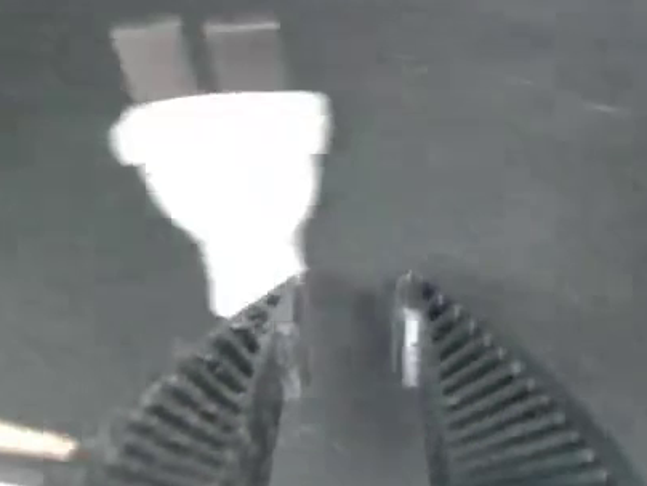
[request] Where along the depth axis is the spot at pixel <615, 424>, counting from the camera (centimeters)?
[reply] Somewhere near 14.0 centimeters.
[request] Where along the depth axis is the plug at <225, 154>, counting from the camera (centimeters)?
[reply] Somewhere near 11.9 centimeters.
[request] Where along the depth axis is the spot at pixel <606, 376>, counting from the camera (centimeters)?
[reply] Somewhere near 13.5 centimeters.
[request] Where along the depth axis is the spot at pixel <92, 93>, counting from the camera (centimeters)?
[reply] Somewhere near 11.5 centimeters.
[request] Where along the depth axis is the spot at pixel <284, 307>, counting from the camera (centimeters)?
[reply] Somewhere near 11.6 centimeters.
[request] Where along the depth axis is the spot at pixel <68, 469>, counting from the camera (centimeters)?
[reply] Somewhere near 8.7 centimeters.
